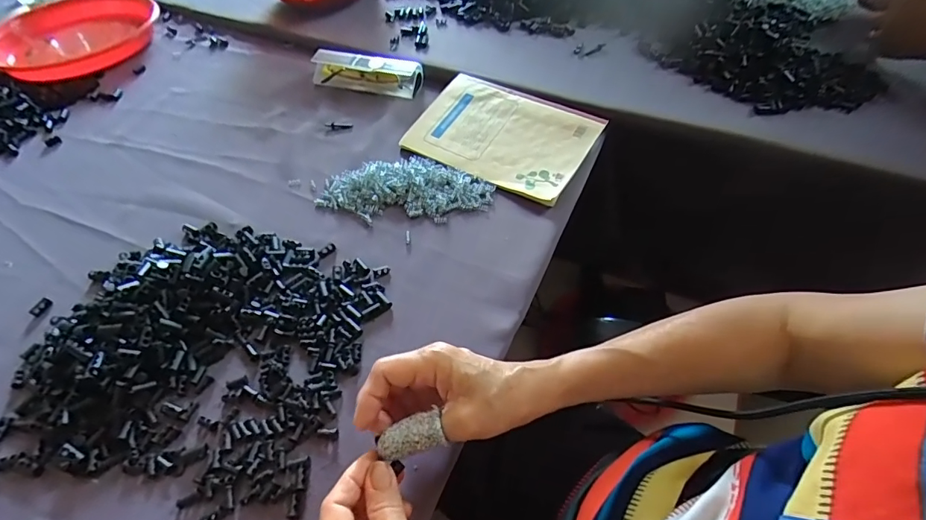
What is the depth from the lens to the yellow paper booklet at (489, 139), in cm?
56.2
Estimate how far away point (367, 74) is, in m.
0.641
